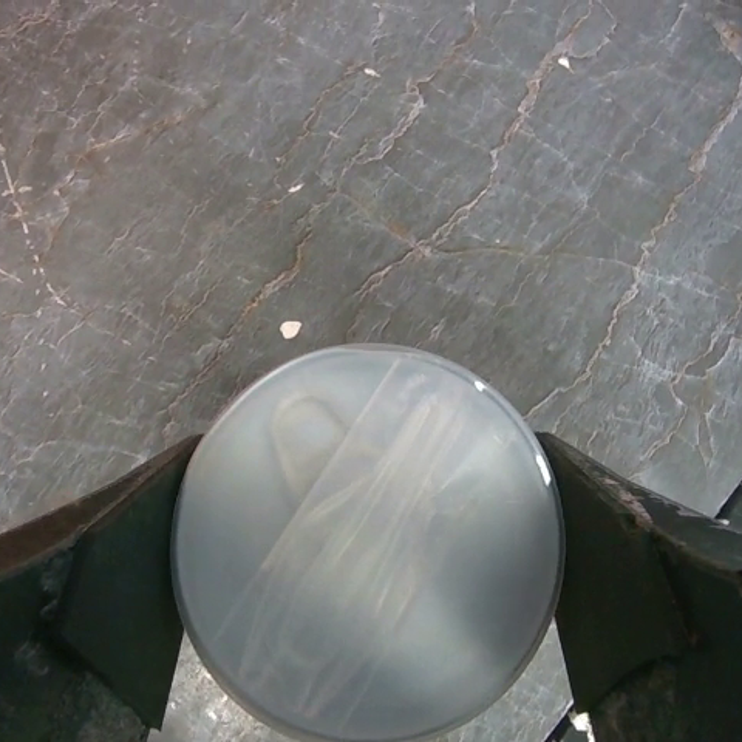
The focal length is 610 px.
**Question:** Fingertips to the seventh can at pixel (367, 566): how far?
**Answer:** around 4.3cm

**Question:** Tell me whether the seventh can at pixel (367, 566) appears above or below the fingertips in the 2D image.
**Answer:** below

